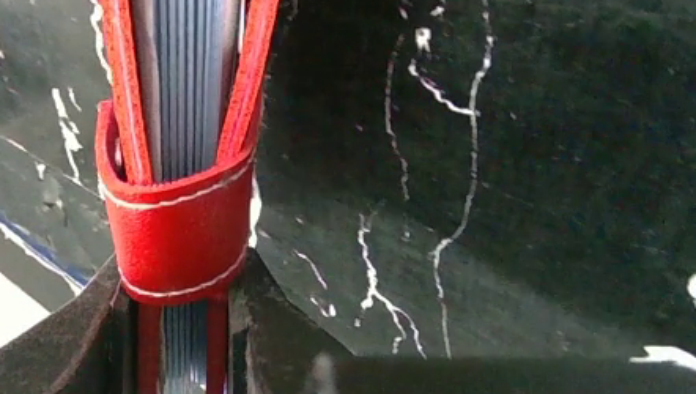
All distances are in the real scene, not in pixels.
Measured point to point, the spot at pixel x=202, y=240 and the spot at pixel x=270, y=215 are 97 mm apart.
The scene depth at the spot at pixel x=681, y=139 is 121 mm.
Comparing the spot at pixel x=304, y=78 and the spot at pixel x=202, y=240, the more distant object is the spot at pixel x=304, y=78.
In terms of distance to the camera, between the spot at pixel x=569, y=26 and the spot at pixel x=270, y=215 the larger belongs to the spot at pixel x=270, y=215.
